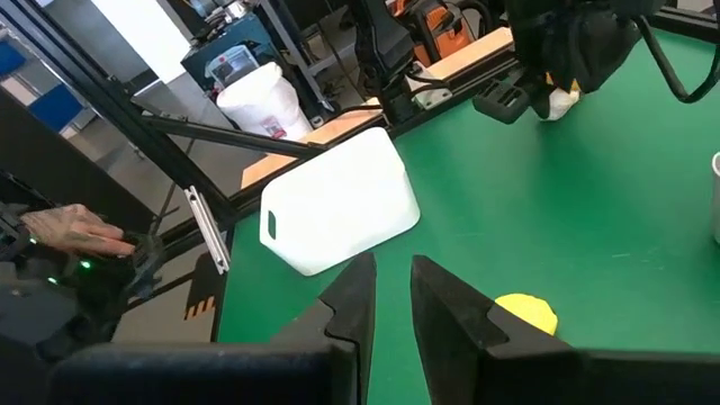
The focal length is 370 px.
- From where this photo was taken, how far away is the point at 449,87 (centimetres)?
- 61.3 centimetres
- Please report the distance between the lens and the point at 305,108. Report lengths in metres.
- 2.732 metres
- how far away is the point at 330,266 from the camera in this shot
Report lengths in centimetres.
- 47.2 centimetres
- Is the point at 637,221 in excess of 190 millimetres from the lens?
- yes
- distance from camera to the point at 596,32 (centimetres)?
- 32.2 centimetres
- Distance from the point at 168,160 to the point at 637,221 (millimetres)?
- 613 millimetres
